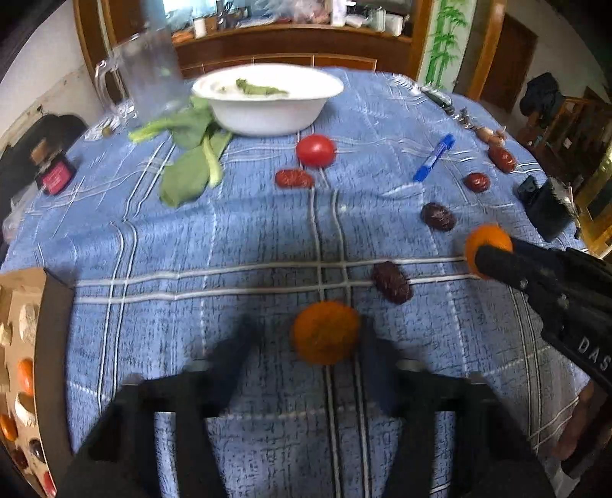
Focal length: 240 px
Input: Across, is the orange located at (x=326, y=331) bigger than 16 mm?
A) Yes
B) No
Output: A
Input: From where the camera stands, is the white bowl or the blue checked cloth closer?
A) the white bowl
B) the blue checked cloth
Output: B
